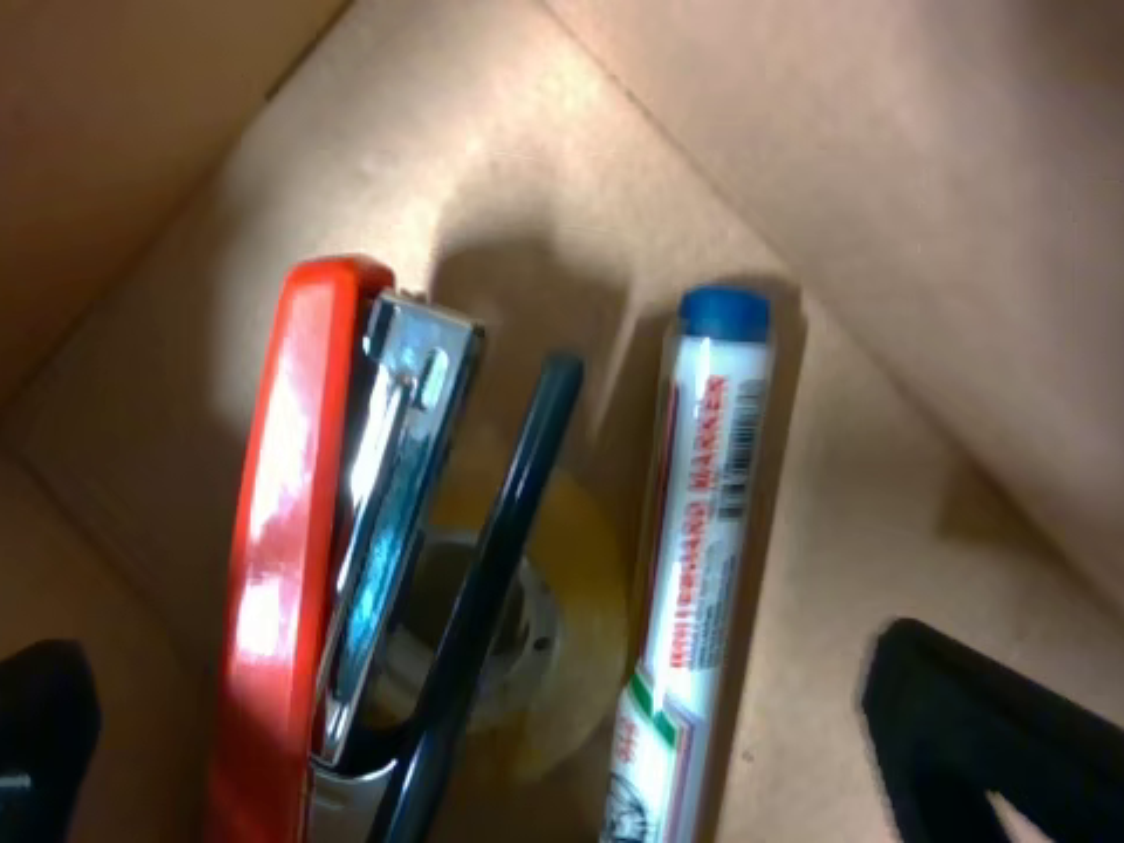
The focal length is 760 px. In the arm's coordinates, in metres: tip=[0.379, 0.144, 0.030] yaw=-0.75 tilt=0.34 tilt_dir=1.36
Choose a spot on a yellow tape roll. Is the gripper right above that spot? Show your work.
Yellow tape roll: pixel (537, 727)
Where the gripper would land: (463, 681)
Offset right in the image: about 0.008 m
Offset up in the image: about -0.020 m
Image right, in the arm's axes = (cos(yaw), sin(yaw)) = (cos(-0.75), sin(-0.75)) = (0.732, -0.682)
Image up, in the arm's axes = (-sin(yaw), cos(yaw)) = (0.682, 0.732)
Move = offset right * image right + offset up * image up = 0.008 * (0.732, -0.682) + (-0.020) * (0.682, 0.732) = (-0.008, -0.020) m
New position = tip + move = (0.379, 0.144) + (-0.008, -0.020) = (0.371, 0.124) m
Distance to move = sqrt((-0.008)^2 + (-0.020)^2) = 0.022 m
Lined up (within 0.02 m)? 0.022 >= 0.02, so no
